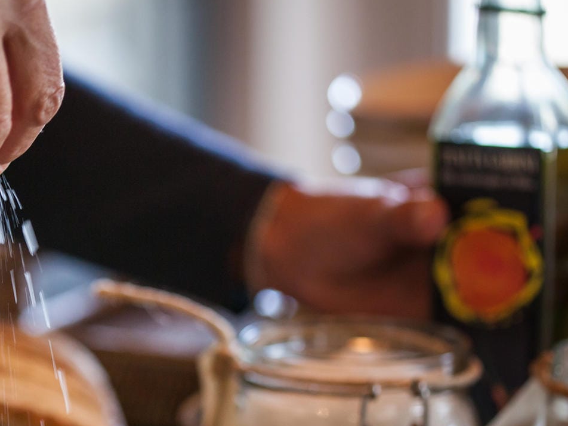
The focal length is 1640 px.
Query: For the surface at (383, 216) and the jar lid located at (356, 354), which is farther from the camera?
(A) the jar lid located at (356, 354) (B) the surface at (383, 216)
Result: B
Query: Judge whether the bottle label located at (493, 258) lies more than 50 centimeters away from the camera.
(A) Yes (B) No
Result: A
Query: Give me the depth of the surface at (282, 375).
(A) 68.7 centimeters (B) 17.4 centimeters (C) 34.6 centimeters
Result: A
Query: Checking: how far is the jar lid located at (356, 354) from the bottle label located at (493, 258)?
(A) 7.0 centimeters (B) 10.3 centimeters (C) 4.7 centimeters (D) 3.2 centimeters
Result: B
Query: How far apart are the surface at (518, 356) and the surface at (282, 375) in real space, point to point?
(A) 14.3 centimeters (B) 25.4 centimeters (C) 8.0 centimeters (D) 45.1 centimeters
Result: A
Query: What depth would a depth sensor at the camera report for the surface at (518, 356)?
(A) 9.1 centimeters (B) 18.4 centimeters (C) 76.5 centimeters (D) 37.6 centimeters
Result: C
